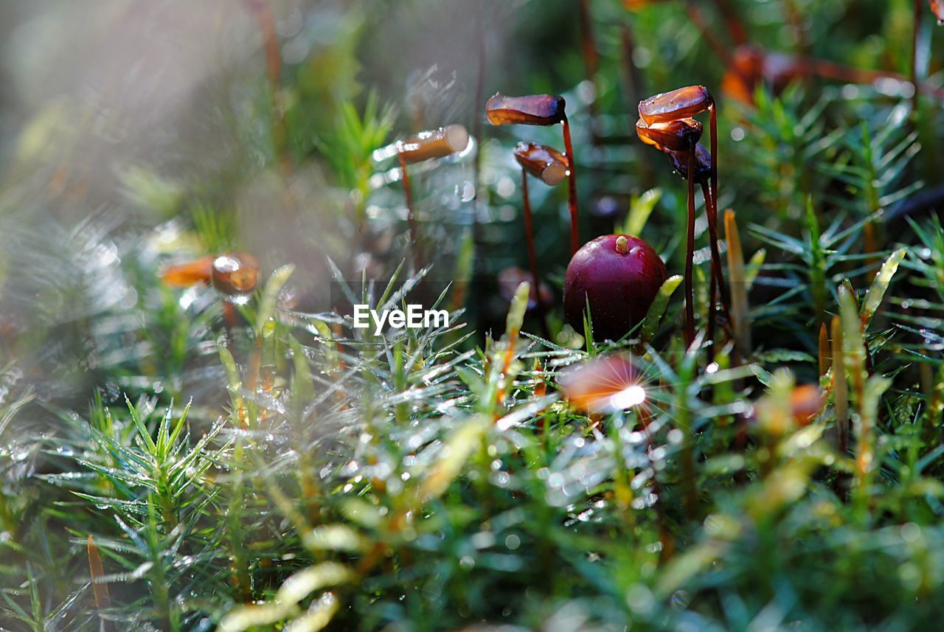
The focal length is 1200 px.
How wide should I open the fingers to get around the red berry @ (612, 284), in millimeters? 10 mm.
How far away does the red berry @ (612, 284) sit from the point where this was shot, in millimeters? 109 mm.
